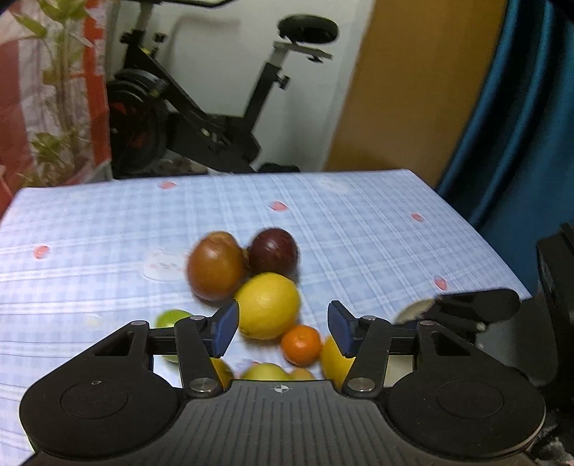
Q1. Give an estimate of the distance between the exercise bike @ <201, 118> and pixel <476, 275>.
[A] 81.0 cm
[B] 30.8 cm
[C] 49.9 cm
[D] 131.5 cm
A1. [A]

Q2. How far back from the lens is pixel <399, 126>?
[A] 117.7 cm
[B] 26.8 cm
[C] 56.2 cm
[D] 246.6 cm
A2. [C]

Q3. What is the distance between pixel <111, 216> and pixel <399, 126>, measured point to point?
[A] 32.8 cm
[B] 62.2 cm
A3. [B]

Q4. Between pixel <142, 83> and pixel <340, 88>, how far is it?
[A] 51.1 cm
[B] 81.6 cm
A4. [B]

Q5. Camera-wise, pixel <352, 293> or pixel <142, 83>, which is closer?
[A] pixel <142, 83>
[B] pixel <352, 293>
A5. [B]

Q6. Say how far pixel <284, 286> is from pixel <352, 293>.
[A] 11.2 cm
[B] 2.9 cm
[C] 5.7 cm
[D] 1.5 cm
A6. [A]

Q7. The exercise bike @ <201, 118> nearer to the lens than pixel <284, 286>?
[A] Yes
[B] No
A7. [B]

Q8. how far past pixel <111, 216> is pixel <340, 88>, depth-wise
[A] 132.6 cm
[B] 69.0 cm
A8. [B]

